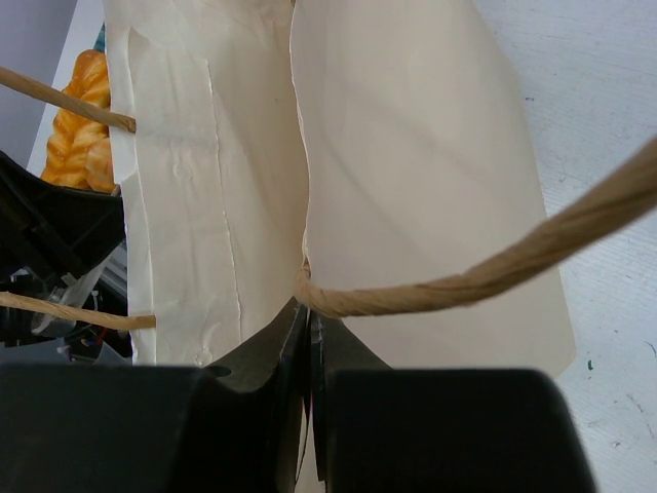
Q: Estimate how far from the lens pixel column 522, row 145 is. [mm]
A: It's about 352 mm away.
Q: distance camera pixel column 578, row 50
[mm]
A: Depth: 342 mm.
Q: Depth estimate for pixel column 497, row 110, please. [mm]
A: I'd estimate 347 mm.
